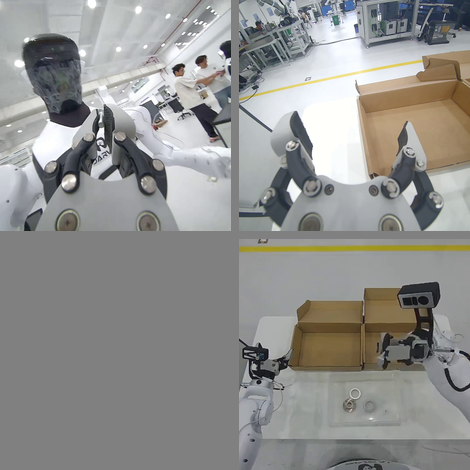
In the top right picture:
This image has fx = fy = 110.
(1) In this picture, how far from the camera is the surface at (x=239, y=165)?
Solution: Approximately 0.35 m
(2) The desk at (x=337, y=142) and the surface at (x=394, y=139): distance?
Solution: Approximately 0.16 m
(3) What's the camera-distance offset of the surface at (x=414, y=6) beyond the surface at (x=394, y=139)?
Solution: Approximately 1.86 m
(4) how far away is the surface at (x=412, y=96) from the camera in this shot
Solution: Approximately 0.34 m
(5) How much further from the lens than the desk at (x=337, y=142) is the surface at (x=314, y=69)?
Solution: Approximately 2.10 m
